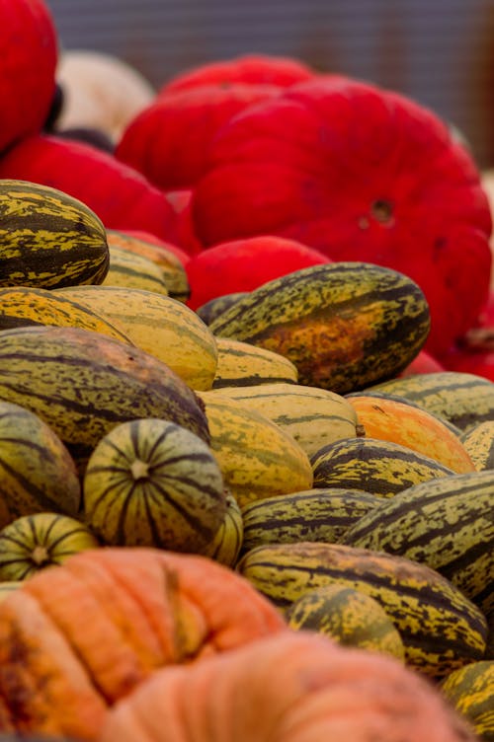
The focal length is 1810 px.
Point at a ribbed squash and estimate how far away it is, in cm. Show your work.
Pixel: (157, 328)
Endpoints: (78, 286), (214, 365)
Span in the image = sqrt((214 - 78)^2 + (365 - 286)^2) = 157 px
True span ≈ 12.7 cm
Depth = focal length * true span / span in the image = 1810 * 12.7 / 157 = 146.4 cm
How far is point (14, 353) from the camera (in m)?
1.265
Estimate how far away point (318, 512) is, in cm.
131.3
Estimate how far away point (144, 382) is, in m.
1.274
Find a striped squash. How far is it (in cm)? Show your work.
Pixel: (386, 582)
Endpoints: (254, 549), (485, 637)
Span in the image = sqrt((485 - 254)^2 + (637 - 549)^2) = 247 px
True span ≈ 16.8 cm
Depth = focal length * true span / span in the image = 1810 * 16.8 / 247 = 123.1 cm
